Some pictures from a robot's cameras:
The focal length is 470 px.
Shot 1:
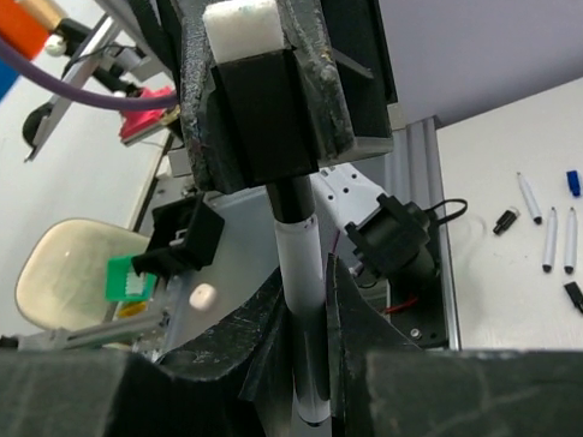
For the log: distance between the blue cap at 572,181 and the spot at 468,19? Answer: roughly 26.0 cm
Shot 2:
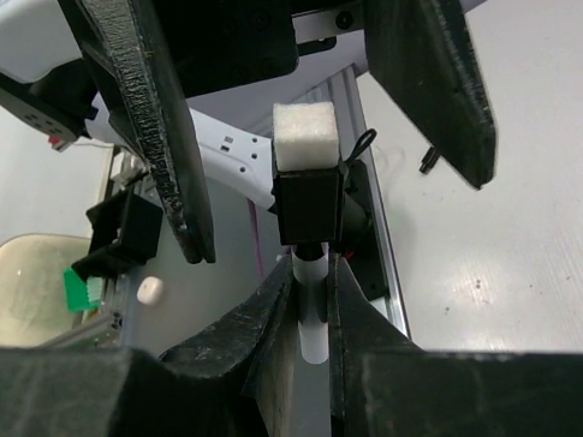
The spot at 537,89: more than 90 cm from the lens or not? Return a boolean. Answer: false
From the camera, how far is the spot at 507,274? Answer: roughly 45.3 cm
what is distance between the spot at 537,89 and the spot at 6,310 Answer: roughly 137.9 cm
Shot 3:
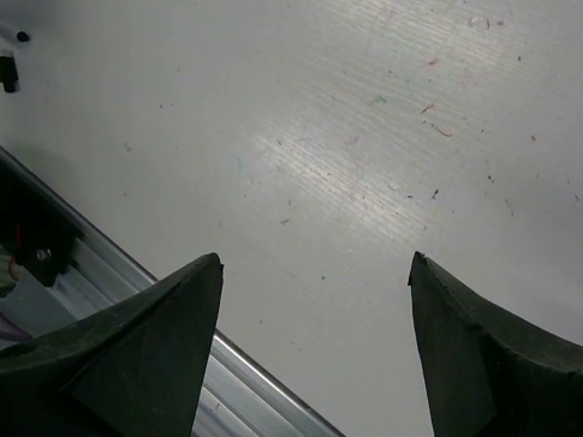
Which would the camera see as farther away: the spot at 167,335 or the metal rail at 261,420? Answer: the metal rail at 261,420
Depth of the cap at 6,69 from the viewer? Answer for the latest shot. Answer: roughly 47.2 cm
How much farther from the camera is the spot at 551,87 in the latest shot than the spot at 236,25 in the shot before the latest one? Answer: 10.0 cm
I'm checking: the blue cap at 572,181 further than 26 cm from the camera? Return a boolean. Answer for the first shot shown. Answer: true
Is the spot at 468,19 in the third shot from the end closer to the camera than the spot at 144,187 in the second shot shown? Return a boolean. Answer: true
